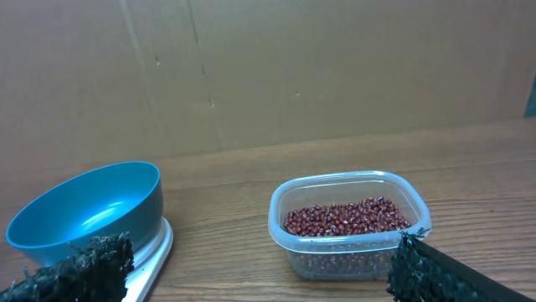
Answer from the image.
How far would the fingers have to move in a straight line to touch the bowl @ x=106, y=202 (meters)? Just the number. 0.390
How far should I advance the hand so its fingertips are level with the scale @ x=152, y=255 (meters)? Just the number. 0.175
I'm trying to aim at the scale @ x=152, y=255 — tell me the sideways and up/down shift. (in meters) left 0.141, down 0.185
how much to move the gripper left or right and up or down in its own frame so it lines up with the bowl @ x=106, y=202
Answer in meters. left 0.239, down 0.167
